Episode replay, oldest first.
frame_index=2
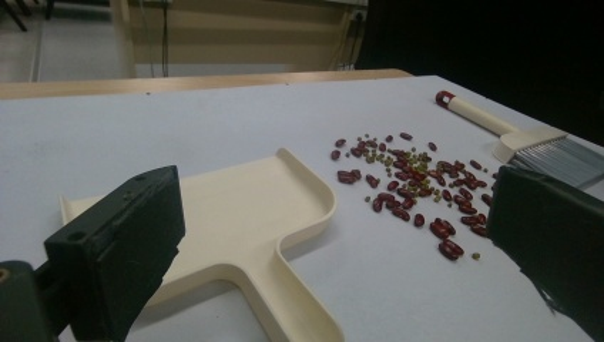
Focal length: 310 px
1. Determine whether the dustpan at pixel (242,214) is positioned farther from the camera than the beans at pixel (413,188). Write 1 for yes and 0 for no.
0
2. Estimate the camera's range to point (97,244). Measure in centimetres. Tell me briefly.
Close to 5.7 cm.
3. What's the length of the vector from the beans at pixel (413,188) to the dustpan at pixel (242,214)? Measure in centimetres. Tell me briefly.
About 16.7 cm.
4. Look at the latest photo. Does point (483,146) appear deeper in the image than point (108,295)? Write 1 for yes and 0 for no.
1
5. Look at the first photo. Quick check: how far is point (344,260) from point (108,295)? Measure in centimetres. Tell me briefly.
Around 17.3 cm, point to point.
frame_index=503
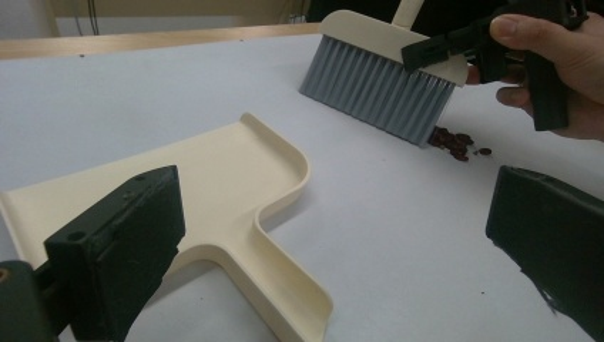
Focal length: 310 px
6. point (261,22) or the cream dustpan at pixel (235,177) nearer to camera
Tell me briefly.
The cream dustpan at pixel (235,177).
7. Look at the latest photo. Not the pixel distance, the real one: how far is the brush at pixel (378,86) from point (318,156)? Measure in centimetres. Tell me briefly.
Around 10.9 cm.
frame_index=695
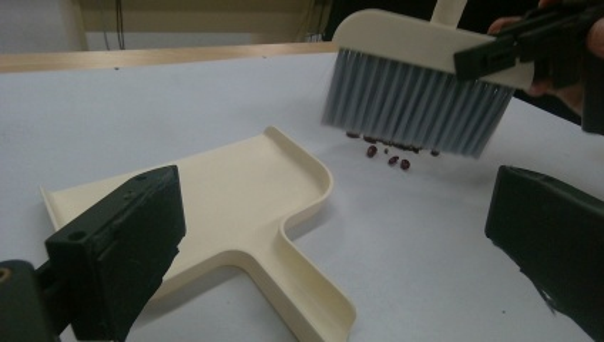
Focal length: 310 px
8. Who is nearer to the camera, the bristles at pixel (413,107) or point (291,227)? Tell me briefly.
Point (291,227).
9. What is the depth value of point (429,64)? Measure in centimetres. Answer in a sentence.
The camera is 23.9 cm from point (429,64).
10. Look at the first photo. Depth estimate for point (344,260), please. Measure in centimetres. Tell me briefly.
About 21.4 cm.
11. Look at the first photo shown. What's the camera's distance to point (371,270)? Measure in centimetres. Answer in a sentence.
Point (371,270) sits about 21.0 cm away.
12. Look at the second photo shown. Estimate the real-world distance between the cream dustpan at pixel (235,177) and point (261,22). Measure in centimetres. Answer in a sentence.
I get 169.6 cm.
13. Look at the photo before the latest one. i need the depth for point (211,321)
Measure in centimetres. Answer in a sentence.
Point (211,321) sits about 15.3 cm away.
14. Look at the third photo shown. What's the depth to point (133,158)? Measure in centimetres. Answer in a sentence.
That's 23.6 cm.
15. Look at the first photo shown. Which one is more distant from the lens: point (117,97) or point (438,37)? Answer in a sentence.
I'd go with point (438,37).
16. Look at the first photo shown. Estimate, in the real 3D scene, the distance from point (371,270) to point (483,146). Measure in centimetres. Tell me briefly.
approx 30.4 cm
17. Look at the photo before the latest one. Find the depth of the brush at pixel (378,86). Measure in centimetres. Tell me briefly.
31.9 cm from the camera.
